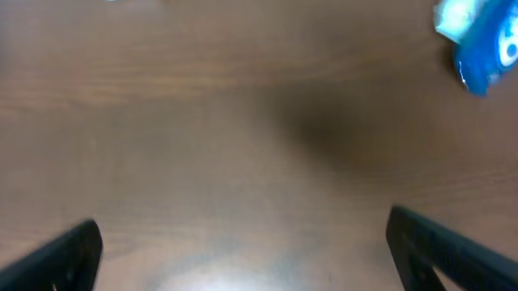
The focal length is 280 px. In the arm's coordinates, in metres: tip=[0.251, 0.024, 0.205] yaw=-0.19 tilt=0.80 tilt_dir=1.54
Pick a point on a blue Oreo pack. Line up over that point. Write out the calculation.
Blue Oreo pack: at (486, 51)
Going straight down, the gripper lands at: (271, 238)
Error right in the picture ≈ 0.219 m
Error up in the picture ≈ 0.173 m
Picture right, in the arm's axes = (cos(yaw), sin(yaw)) = (cos(-0.19), sin(-0.19)) = (0.982, -0.189)
Picture up, in the arm's axes = (-sin(yaw), cos(yaw)) = (0.189, 0.982)
Move = error right * picture right + error up * picture up = 0.219 * (0.982, -0.189) + 0.173 * (0.189, 0.982) = (0.248, 0.128) m
Target = tip + move = (0.251, 0.024) + (0.248, 0.128) = (0.499, 0.152) m
Length of the move = sqrt(0.248^2 + 0.128^2) = 0.279 m
Lined up to begin with (within 0.02 m)? 0.279 >= 0.02, so no
